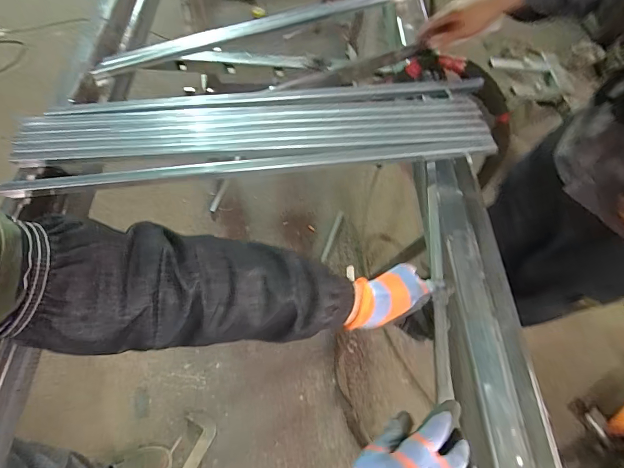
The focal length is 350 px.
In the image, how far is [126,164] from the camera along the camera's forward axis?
0.569m

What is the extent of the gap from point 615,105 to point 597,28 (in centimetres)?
178.6

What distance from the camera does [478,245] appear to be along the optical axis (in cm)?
61.3

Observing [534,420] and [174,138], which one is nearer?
[534,420]

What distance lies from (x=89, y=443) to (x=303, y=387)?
0.696m

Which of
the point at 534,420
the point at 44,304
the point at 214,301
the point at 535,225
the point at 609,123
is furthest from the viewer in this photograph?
the point at 535,225

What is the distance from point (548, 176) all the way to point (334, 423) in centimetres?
92.4

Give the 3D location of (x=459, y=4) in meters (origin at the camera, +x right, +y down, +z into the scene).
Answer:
(0.260, -0.411, 0.662)

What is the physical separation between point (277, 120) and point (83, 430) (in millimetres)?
1143

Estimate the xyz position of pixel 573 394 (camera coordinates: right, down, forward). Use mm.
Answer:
(882, 548, 1302)

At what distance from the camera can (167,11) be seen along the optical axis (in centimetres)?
130.8

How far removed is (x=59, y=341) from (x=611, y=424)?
1.453 metres

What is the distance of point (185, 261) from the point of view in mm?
348

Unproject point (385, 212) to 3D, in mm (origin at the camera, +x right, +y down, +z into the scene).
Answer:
(288, -89, 1476)

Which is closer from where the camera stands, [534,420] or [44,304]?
[44,304]

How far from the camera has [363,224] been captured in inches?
58.28

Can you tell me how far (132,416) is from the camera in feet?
3.644

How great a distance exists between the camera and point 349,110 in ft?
2.176

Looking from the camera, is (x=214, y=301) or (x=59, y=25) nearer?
(x=214, y=301)

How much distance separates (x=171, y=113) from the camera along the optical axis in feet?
2.041

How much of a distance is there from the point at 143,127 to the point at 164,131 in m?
0.039

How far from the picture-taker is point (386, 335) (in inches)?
52.17

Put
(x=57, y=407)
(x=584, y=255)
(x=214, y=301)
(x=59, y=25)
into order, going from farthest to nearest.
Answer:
(x=59, y=25)
(x=57, y=407)
(x=584, y=255)
(x=214, y=301)
